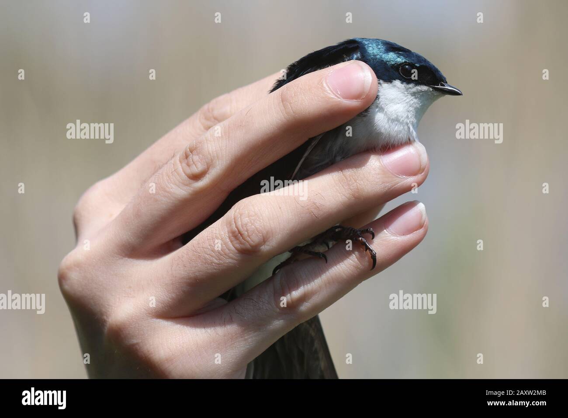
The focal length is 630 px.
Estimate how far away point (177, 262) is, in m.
0.168
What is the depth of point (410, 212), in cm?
17.6
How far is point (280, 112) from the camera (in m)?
0.161
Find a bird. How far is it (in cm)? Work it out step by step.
Pixel: (326, 151)
Edges: (261, 376), (388, 43)
Size in pixels = sqrt((388 - 261)**2 + (376 - 43)**2) = 356 px
Actual size ~ 10.7 cm
Distance = focal length * actual size / size in pixels = 630 * 10.7 / 356 = 18.9 cm
